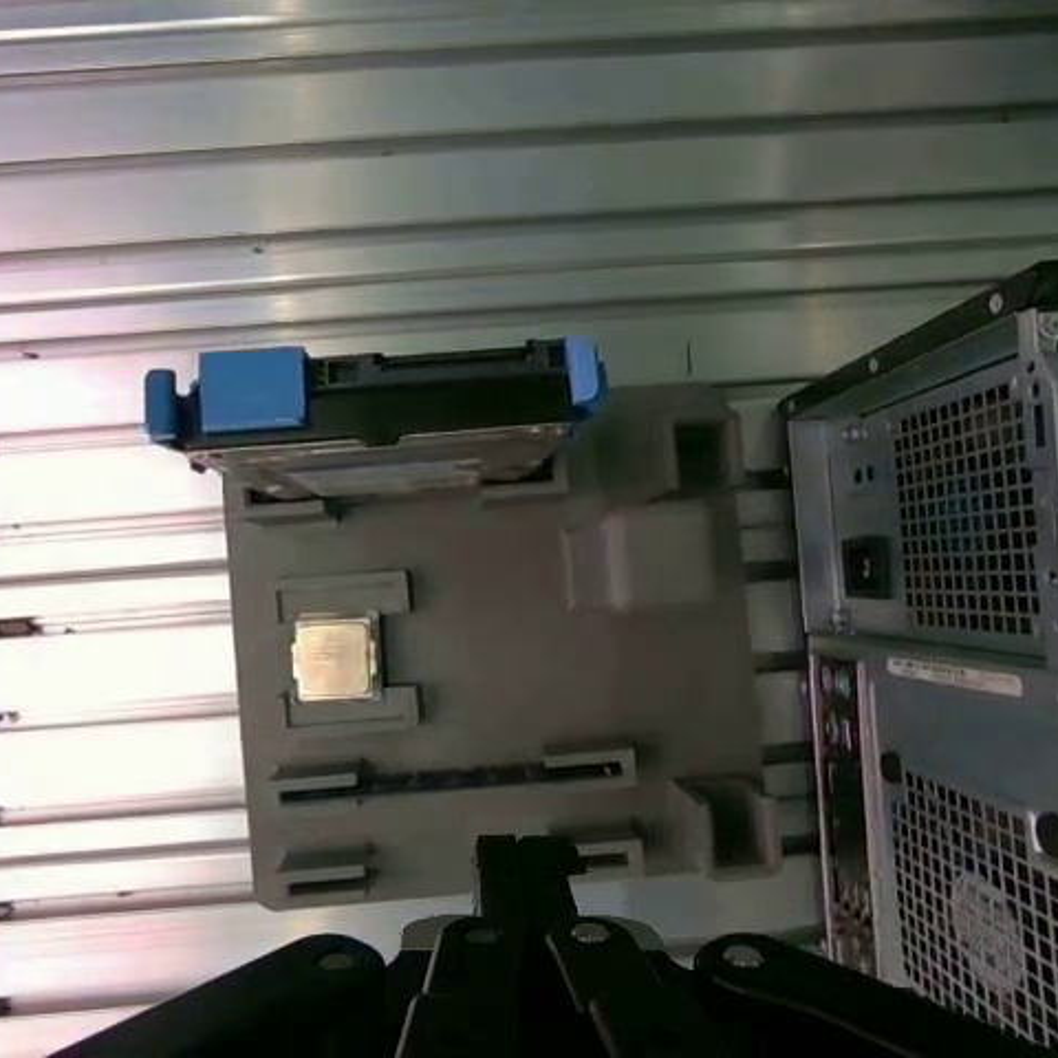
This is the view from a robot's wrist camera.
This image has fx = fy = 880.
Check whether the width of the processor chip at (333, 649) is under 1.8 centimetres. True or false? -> False.
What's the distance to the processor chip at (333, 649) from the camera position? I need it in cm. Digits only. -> 35.5
